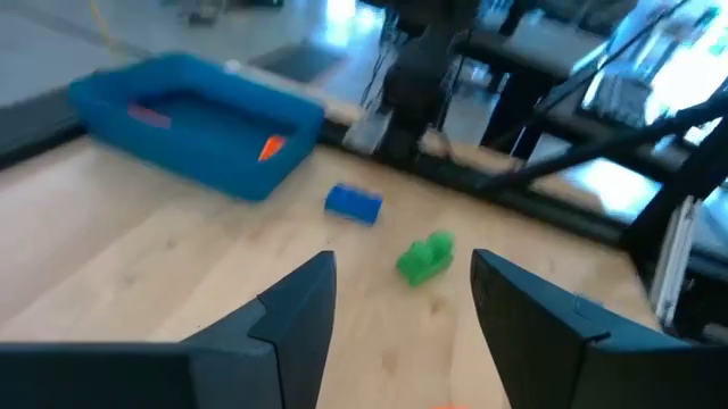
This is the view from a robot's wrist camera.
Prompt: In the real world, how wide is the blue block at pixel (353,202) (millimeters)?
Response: Best guess: 34 mm.

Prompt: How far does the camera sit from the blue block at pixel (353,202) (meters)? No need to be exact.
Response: I'd estimate 0.44 m.

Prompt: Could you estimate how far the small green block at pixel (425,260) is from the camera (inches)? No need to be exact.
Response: It's 15 in away.

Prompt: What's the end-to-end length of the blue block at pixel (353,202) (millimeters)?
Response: My estimate is 62 mm.

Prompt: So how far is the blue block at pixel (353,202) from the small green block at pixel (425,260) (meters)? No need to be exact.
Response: Roughly 0.12 m in a straight line.

